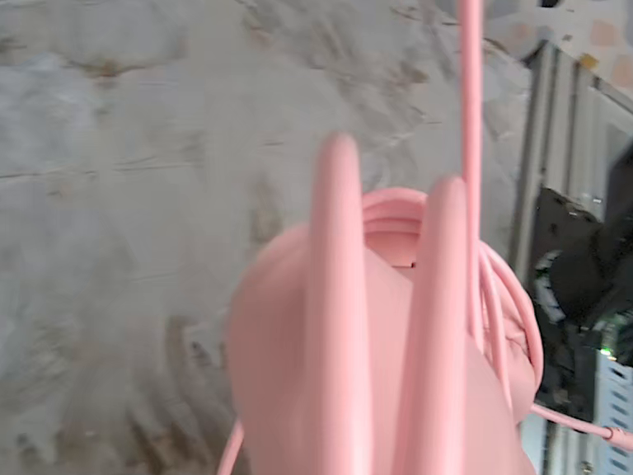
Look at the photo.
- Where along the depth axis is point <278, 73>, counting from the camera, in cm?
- 45.7 cm.
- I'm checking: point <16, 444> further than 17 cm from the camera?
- Yep.
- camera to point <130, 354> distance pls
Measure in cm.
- 32.0 cm.
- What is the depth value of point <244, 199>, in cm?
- 39.2 cm.
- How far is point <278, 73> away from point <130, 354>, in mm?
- 239 mm.
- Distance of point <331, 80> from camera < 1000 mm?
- Yep.
